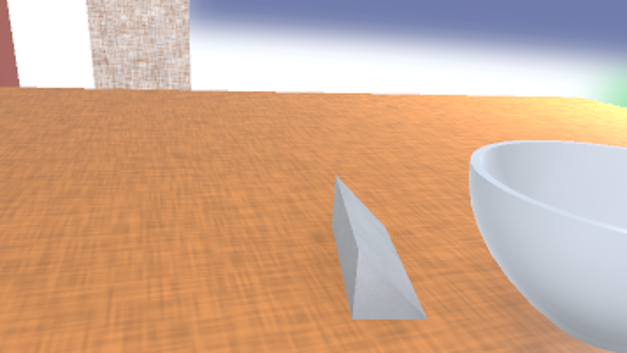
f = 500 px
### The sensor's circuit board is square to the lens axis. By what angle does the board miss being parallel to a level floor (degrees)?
roughly 72°

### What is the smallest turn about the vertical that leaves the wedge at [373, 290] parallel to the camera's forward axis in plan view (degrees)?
roughly 4°

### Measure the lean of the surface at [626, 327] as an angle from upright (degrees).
roughly 37°

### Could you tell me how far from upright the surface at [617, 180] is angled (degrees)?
roughly 17°

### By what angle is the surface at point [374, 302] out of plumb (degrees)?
roughly 0°

